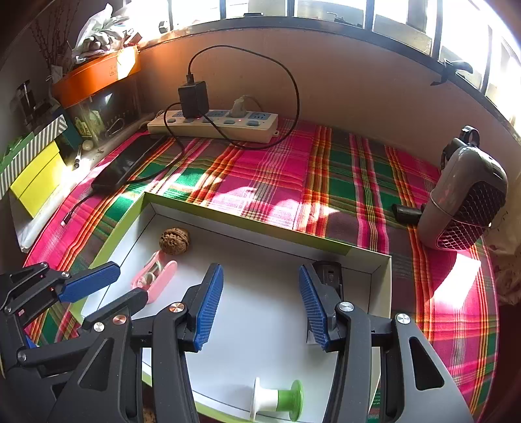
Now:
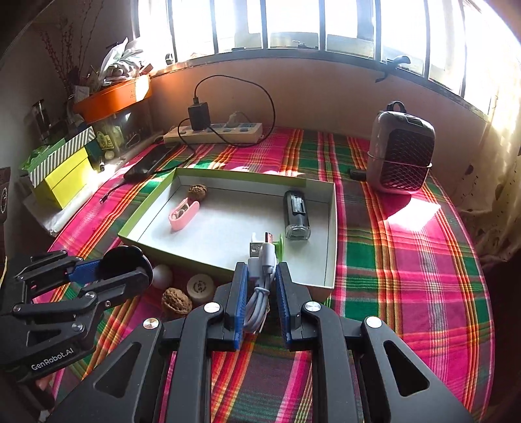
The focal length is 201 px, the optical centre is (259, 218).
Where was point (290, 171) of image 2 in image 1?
[318, 205]
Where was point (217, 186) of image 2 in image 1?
[208, 227]
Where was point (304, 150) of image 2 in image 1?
[335, 163]
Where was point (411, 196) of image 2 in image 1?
[457, 252]
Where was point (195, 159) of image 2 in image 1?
[181, 165]
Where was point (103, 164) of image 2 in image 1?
[78, 159]
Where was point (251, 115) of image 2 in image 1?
[265, 101]
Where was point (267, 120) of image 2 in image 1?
[286, 111]
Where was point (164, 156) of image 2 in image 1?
[143, 156]
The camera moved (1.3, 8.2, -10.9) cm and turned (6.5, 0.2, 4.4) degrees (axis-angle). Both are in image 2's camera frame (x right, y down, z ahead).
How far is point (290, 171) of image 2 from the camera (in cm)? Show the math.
In image 1: (318, 205)
Lens distortion: small
Without the rotation = (318, 205) rotated by (-6.5, -0.2, -4.4) degrees = (317, 223)
Shift in y = 223 - 171 = 52 px
Pixels from centre = 223 - 218 = 5 px
Depth = (focal length * move down - pixels from centre * move ahead) / shift = (201 * 8.2 - 5 * (-10.9)) / 52 = (1648.2 - (-54.5)) / 52 = 1702.7 / 52 = 32.7 cm
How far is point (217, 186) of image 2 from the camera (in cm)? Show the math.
In image 1: (208, 227)
Lens distortion: small
Without the rotation = (208, 227) rotated by (-6.5, -0.2, -4.4) degrees = (208, 254)
Shift in y = 254 - 186 = 68 px
Pixels from centre = 254 - 218 = 36 px
Depth = (focal length * move down - pixels from centre * move ahead) / shift = (201 * 8.2 - 36 * (-10.9)) / 68 = (1648.2 - (-392.4)) / 68 = 2040.6 / 68 = 30.0 cm
